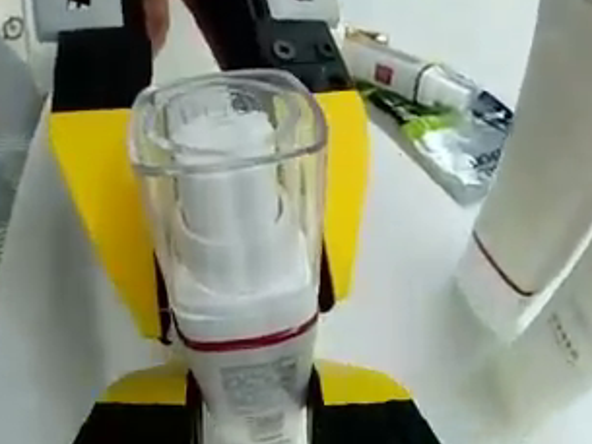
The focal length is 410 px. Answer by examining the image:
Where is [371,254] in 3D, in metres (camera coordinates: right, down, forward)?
(0.037, 0.016, 0.199)

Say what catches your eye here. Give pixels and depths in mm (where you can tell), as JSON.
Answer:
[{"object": "tall white tube", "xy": [589, 88], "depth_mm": 93}, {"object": "small tube", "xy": [410, 76], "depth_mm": 284}, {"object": "clear-capped bottle", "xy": [226, 227]}, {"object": "green-printed sachet", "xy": [466, 161], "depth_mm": 247}]

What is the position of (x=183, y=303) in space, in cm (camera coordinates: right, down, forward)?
(-1.9, 1.4, 6.6)

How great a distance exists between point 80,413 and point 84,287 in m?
0.065

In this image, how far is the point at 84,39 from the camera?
0.254 ft

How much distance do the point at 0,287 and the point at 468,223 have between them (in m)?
0.253

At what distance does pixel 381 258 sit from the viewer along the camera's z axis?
0.647ft

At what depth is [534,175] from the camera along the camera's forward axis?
0.123 meters

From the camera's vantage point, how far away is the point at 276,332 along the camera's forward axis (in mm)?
71

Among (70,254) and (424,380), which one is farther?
(70,254)

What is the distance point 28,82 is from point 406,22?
432mm

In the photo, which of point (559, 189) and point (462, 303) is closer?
point (559, 189)

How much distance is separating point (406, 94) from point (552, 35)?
19.8 cm

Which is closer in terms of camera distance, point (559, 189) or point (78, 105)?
point (78, 105)

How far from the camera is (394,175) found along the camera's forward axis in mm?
242

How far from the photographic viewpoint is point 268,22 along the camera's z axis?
9.6 centimetres

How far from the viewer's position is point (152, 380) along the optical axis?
0.312 feet

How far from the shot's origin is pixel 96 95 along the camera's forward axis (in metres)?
0.077
